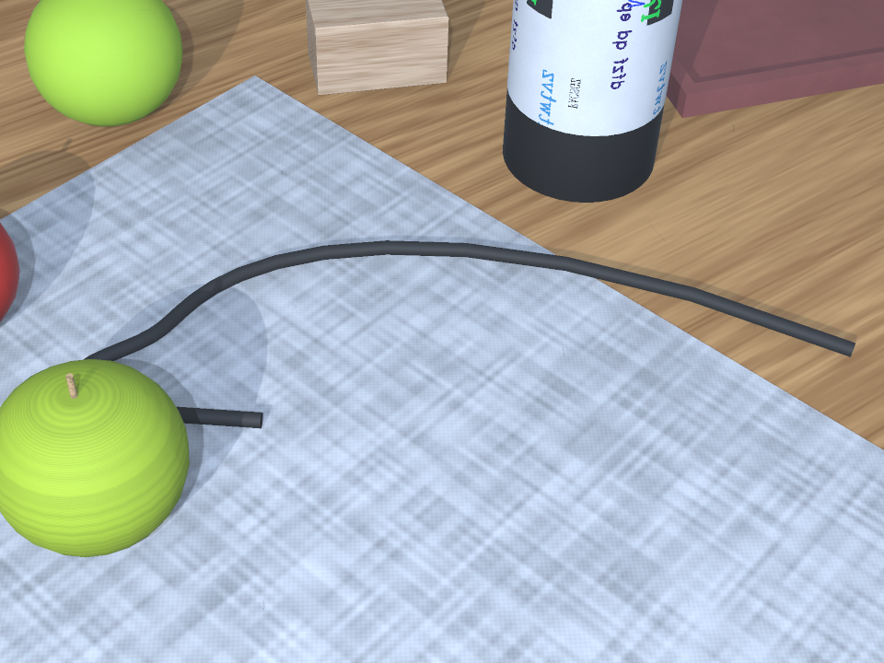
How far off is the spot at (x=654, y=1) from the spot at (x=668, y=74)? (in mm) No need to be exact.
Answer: 54
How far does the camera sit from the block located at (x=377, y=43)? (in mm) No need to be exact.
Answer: 711
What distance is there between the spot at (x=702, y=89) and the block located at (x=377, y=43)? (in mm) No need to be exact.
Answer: 168
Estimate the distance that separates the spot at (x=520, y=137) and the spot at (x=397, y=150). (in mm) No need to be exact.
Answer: 67
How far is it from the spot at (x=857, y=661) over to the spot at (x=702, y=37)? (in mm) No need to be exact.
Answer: 390
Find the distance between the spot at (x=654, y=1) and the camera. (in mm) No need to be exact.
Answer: 599
